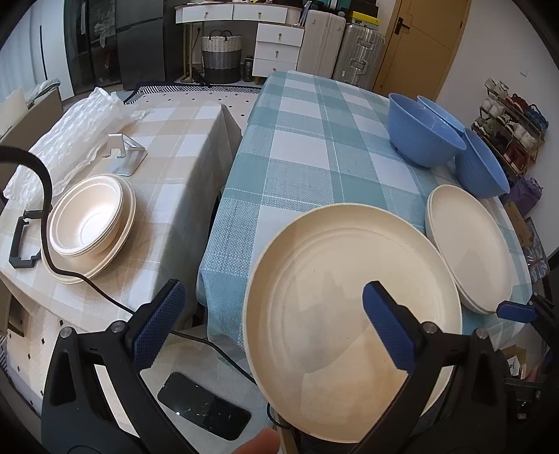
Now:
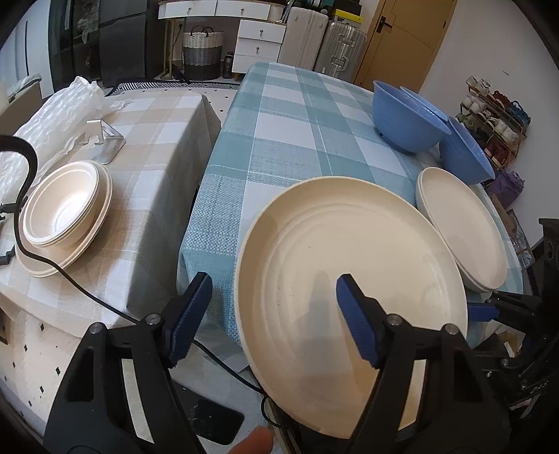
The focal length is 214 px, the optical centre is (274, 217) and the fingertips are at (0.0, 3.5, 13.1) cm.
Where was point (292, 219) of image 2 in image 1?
[301, 244]
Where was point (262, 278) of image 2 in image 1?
[269, 300]
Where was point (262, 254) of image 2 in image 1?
[271, 277]
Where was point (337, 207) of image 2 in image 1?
[345, 231]
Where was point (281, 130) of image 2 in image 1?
[296, 149]
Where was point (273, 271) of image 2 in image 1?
[279, 292]
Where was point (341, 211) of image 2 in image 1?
[348, 235]
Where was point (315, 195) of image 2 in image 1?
[325, 220]
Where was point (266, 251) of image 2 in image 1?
[275, 274]
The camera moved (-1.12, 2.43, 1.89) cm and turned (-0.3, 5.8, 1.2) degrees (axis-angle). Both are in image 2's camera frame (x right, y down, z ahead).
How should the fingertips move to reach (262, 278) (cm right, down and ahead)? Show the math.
Same point in image 1: (269, 300)
Lens distortion: too large to triangulate
Depth by eye ≈ 15.1 cm
Right of the camera = (x − centre x) × depth / focal length = (262 − 274) × 15.1 / 214 = -0.8 cm
Down from the camera = (y − centre y) × depth / focal length = (278 − 217) × 15.1 / 214 = 4.3 cm
Offset = (right, down, depth) − fingertips = (-0.8, 4.3, 15.1) − (0.0, 3.5, 13.1) = (-0.8, 0.8, 2.0) cm
Would the fingertips close on that exact spot? no
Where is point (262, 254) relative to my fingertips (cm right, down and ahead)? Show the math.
Same point in image 1: (271, 277)
Lens distortion: too large to triangulate
Depth by eye ≈ 15.8 cm
Right of the camera = (x − centre x) × depth / focal length = (262 − 274) × 15.8 / 214 = -0.9 cm
Down from the camera = (y − centre y) × depth / focal length = (254 − 217) × 15.8 / 214 = 2.7 cm
Offset = (right, down, depth) − fingertips = (-0.9, 2.7, 15.8) − (0.0, 3.5, 13.1) = (-0.9, -0.8, 2.7) cm
Would the fingertips close on that exact spot? no
